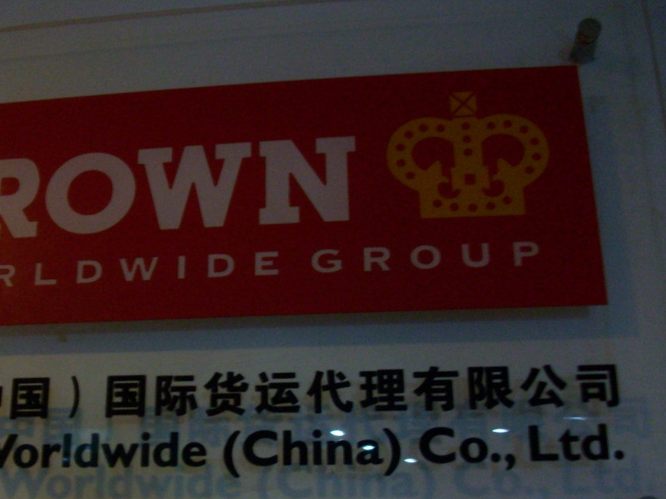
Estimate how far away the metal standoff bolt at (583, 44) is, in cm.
89.1
